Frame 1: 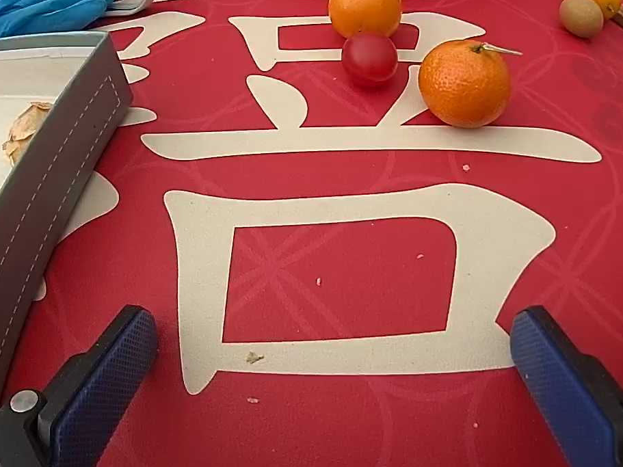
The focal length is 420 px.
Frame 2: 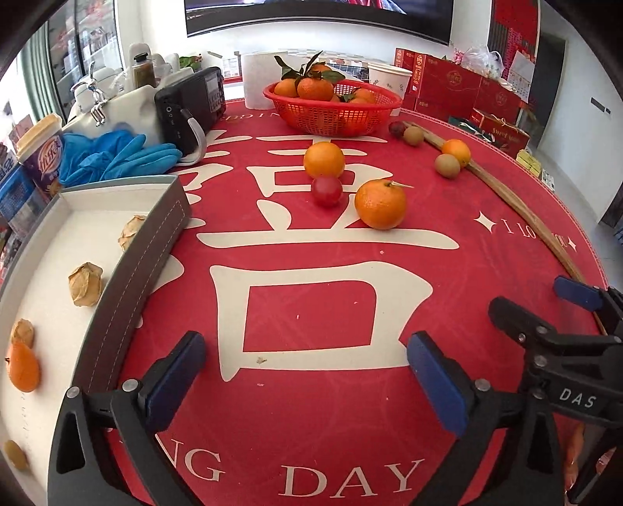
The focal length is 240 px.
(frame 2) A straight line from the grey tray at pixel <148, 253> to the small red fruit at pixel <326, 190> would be 122 millimeters long.
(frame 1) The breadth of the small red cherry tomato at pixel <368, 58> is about 22 millimeters.
